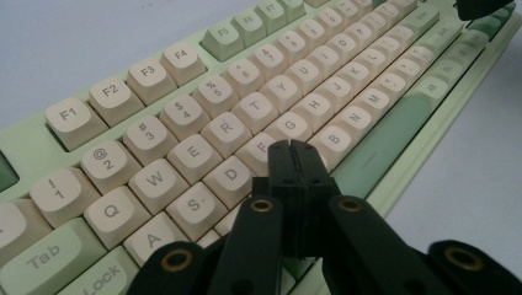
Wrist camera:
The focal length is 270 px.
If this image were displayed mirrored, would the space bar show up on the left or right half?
left

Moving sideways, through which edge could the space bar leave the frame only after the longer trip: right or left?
left

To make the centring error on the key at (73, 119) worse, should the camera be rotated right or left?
right

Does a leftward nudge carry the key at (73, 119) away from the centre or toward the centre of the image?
away from the centre

